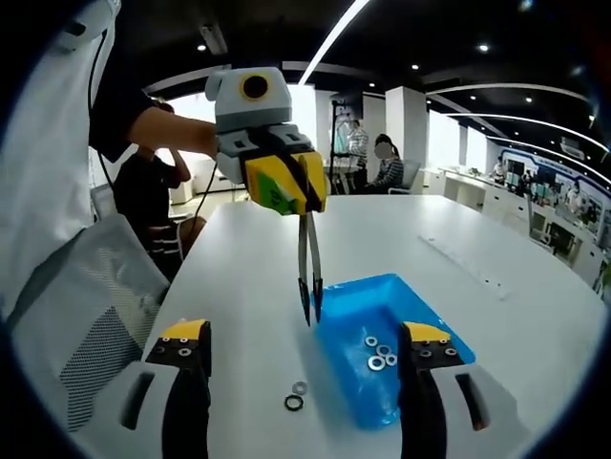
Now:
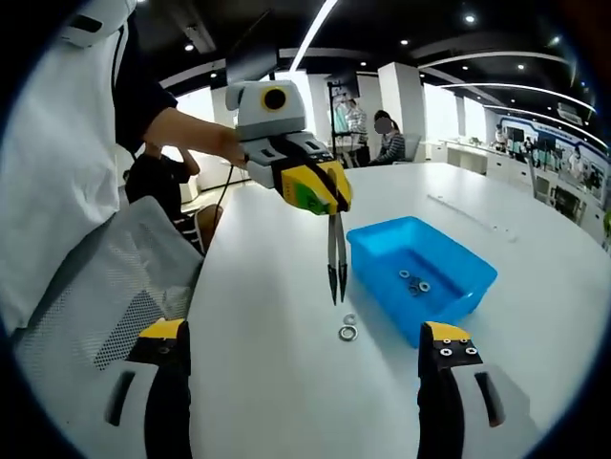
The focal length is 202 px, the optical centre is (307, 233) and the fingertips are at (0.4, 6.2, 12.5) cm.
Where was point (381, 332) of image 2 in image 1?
[331, 408]
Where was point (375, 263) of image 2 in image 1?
[342, 325]
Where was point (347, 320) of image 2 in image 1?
[296, 389]
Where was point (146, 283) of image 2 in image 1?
[111, 304]
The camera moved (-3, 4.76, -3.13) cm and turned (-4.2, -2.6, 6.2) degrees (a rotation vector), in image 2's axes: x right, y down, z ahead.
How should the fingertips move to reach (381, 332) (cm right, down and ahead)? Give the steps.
Same point in image 1: (331, 408)
Lens distortion: too large to triangulate
Depth ≈ 17.5 cm
Right of the camera ≈ 7.4 cm
Down from the camera ≈ 9.9 cm
From the fingertips = (right, down, depth) - fingertips = (7.4, 9.9, 17.5) - (0.4, 6.2, 12.5) = (7.0, 3.7, 5.0) cm
Is that point where the fingertips would close? no
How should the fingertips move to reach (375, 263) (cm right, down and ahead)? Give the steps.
Same point in image 1: (342, 325)
Lens distortion: too large to triangulate
Depth ≈ 20.2 cm
Right of the camera ≈ 7.2 cm
Down from the camera ≈ 3.1 cm
From the fingertips = (right, down, depth) - fingertips = (7.2, 3.1, 20.2) - (0.4, 6.2, 12.5) = (6.8, -3.1, 7.7) cm
Is that point where the fingertips would close? no
